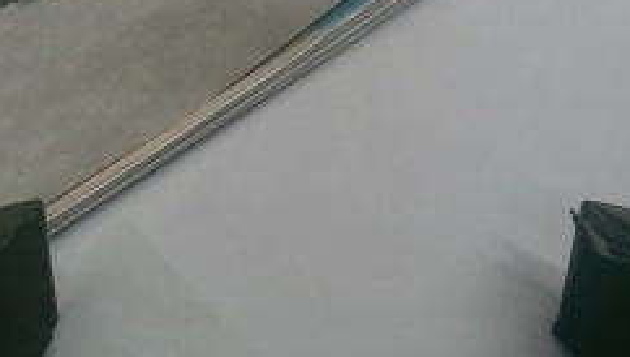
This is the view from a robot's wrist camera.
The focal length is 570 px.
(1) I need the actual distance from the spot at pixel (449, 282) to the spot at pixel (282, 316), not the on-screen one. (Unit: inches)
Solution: 1.2
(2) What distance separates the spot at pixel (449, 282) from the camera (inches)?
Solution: 4.2
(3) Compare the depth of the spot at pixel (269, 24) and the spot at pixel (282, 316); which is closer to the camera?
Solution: spot at pixel (282, 316)
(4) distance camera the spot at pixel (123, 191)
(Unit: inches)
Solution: 4.3
